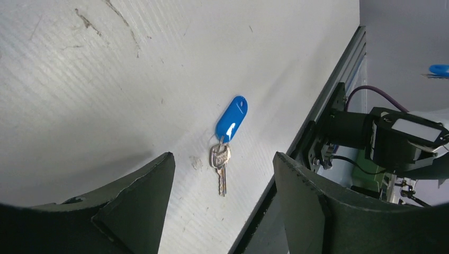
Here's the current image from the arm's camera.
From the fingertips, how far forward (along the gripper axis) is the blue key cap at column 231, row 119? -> Estimated 6 cm.
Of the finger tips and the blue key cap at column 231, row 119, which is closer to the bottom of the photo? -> The finger tips are nearer the bottom of the photo than the blue key cap at column 231, row 119.
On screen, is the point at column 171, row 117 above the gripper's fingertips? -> Yes.
